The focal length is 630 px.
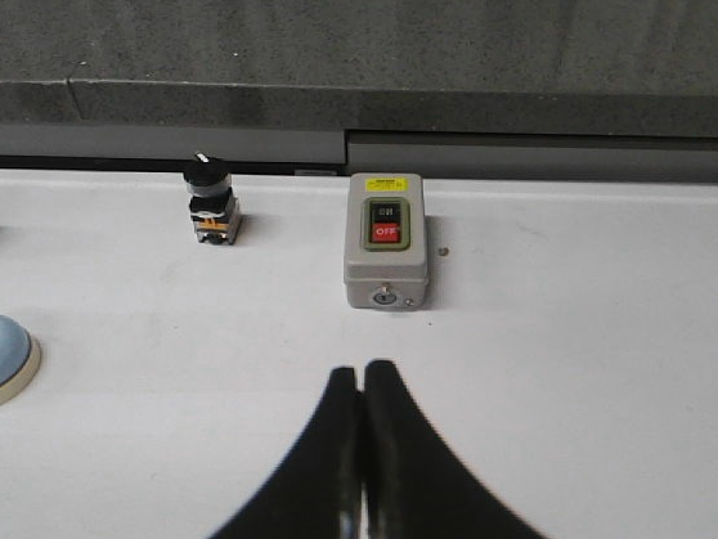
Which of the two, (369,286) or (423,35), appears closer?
(369,286)

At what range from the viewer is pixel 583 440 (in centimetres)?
39.2

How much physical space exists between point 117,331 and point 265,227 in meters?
0.141

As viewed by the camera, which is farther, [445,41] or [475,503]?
[445,41]

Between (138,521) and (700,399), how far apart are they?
0.348 metres

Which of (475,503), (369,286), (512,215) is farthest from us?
(512,215)

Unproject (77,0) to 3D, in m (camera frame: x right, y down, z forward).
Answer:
(-0.273, -0.261, 0.609)

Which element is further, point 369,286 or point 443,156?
point 443,156

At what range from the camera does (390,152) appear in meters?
0.555

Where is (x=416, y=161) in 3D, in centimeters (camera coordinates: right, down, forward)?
(5.1, -9.6, 55.9)

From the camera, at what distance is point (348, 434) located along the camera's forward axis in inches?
3.45

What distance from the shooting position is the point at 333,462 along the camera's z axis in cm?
8.1

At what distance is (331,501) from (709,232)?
0.530m

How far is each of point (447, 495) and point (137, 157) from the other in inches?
22.09

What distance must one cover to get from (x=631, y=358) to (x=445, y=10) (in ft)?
1.161

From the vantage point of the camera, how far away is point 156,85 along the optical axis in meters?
0.500

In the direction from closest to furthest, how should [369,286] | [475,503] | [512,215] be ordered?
[475,503] → [369,286] → [512,215]

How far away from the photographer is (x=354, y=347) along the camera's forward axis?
1.449 ft

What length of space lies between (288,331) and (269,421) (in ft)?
0.230

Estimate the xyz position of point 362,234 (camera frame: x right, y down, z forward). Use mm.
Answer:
(2, -24, 444)

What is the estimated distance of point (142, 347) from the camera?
44.3cm

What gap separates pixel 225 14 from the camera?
58.6cm

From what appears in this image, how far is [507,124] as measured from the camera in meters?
0.507
